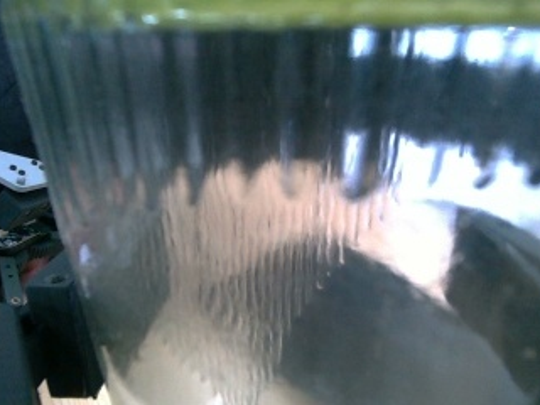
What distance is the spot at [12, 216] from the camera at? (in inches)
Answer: 10.6in
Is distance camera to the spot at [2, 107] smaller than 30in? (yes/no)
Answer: no
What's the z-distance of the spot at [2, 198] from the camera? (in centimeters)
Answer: 26.4cm
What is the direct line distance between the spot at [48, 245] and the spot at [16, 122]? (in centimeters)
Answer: 94.1cm
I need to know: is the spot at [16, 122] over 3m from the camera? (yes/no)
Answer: no
